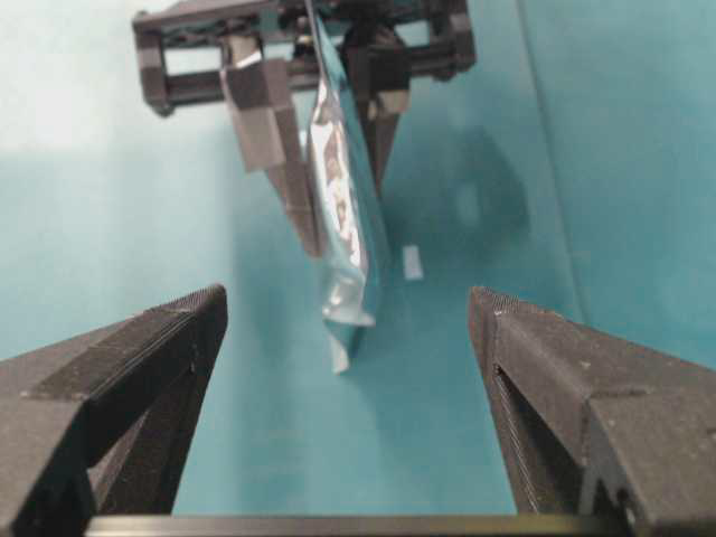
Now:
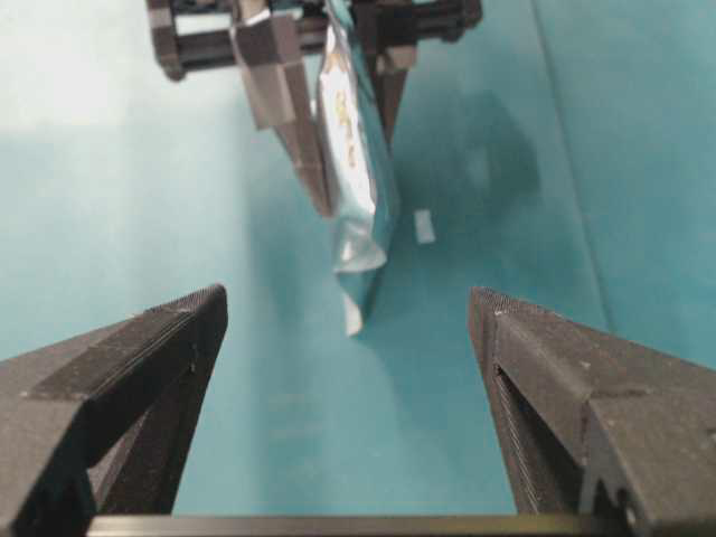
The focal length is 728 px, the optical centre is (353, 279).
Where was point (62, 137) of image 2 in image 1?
[47, 163]
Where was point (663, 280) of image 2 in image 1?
[649, 320]
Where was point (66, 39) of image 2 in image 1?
[53, 63]
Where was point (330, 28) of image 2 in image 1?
[321, 79]
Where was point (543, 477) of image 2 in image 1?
on the gripper
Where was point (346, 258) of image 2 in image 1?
[334, 304]
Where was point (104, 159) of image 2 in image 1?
[90, 187]
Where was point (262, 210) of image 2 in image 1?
[249, 243]
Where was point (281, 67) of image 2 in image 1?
[272, 111]
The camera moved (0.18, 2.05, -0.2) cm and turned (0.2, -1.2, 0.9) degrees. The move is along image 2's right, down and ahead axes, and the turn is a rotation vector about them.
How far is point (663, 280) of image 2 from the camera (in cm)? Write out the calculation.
Same point in image 1: (649, 320)
Lens distortion: small
Corrected for the turn = (649, 320) rotated by (-0.2, 1.2, -0.9) degrees = (668, 318)
Parallax in y = 318 - 280 = 38 px
Pixels from centre = 318 - 279 = 39 px
Depth = (focal length * move down - pixels from centre * move ahead) / parallax = (728 * 2.05 - 39 * (-0.2)) / 38 = (1492.4 - (-7.8)) / 38 = 1500.2 / 38 = 39.5 cm
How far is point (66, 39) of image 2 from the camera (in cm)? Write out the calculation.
Same point in image 1: (53, 63)
Lens distortion: small
Corrected for the turn = (53, 63) rotated by (-0.2, 1.2, -0.9) degrees = (68, 72)
Parallax in y = 72 - 39 = 33 px
Pixels from centre = 72 - 279 = -207 px
Depth = (focal length * move down - pixels from centre * move ahead) / parallax = (728 * 2.05 - (-207) * (-0.2)) / 33 = (1492.4 - 41.4) / 33 = 1451 / 33 = 44.0 cm
